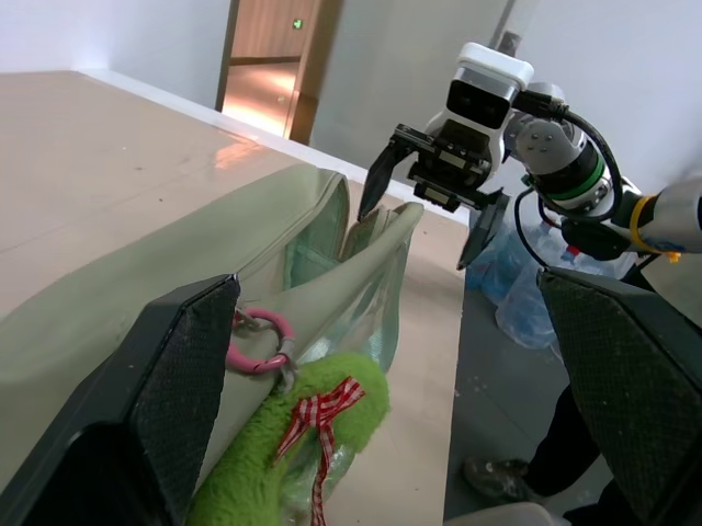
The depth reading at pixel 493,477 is 1044 millimetres.
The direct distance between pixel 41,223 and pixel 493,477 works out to 1065 millimetres.
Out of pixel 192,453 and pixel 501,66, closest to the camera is pixel 192,453.
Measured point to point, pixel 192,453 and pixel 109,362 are 22 millimetres apart.
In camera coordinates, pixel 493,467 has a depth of 1070 millimetres.
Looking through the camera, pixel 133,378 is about 60 millimetres away.
